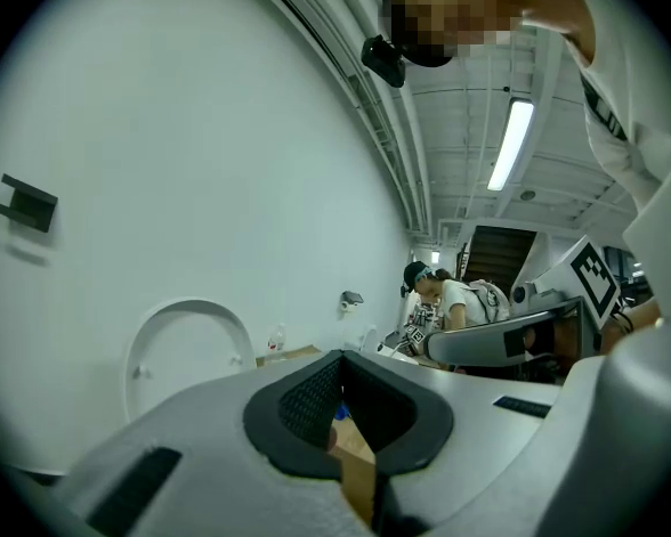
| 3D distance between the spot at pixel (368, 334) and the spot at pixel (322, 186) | 109 cm. |
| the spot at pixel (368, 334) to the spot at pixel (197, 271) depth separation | 72 cm. |
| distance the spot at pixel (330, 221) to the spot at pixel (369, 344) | 96 cm. |
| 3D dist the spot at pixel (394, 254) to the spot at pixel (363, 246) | 123 cm. |
